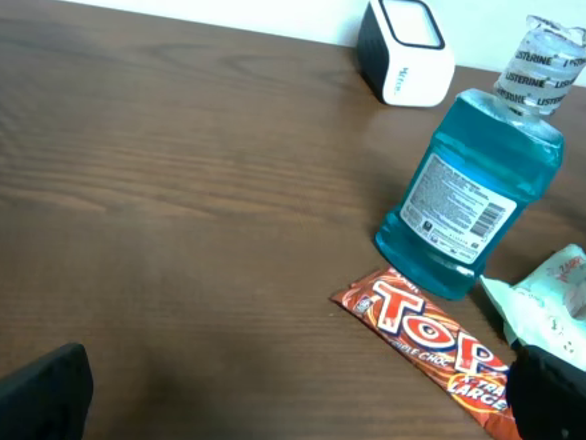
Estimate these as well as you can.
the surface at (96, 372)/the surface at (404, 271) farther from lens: The surface at (404, 271).
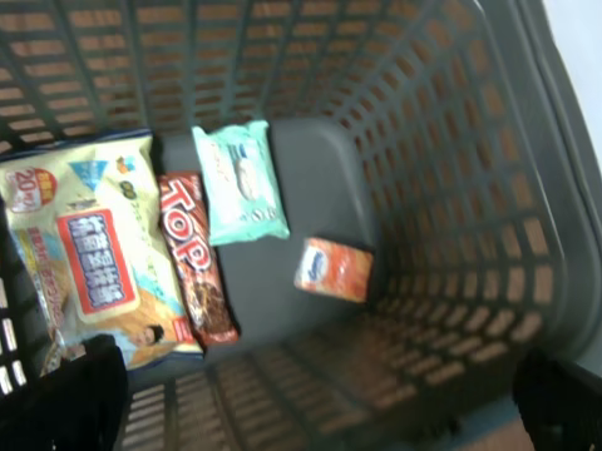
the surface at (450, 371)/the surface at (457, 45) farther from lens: The surface at (457, 45).
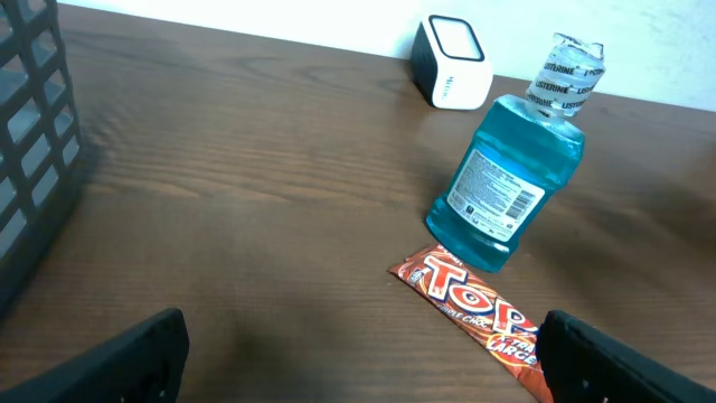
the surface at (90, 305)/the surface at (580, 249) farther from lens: The surface at (580, 249).
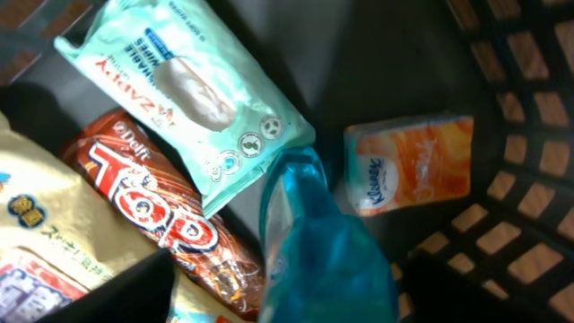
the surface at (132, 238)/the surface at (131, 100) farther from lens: The surface at (132, 238).
